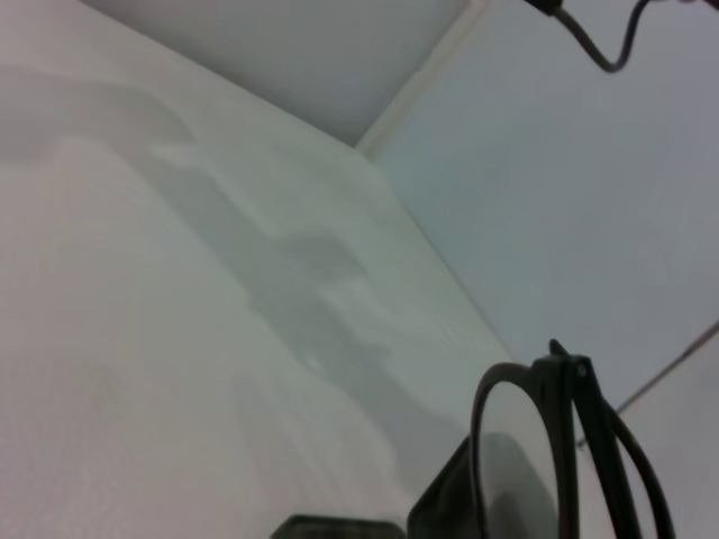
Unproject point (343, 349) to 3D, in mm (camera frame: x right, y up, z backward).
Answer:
(-13, -44, -379)

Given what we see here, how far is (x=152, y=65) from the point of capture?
51.1cm

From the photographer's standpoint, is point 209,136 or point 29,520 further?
point 209,136

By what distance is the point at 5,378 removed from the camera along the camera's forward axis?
0.216 m

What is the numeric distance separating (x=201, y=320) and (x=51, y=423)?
0.100 metres

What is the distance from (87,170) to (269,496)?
0.188 metres

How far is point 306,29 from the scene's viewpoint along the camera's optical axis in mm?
604

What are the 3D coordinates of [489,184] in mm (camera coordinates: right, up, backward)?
(109, 77, -606)

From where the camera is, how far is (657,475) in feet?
1.504

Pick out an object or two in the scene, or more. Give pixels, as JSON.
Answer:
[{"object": "glasses", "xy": [560, 449]}]

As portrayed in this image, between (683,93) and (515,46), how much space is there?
6.60 inches

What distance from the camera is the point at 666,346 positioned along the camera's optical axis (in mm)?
473

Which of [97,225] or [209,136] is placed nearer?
[97,225]

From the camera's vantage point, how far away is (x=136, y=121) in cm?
41.9

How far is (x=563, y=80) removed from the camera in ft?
1.882

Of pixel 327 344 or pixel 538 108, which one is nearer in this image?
pixel 327 344

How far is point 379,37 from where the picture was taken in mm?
643

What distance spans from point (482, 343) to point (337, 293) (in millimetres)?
165
